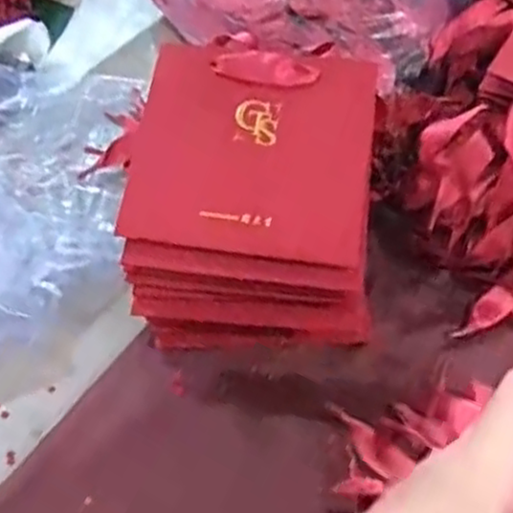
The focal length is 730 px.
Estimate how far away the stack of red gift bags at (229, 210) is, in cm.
46.4
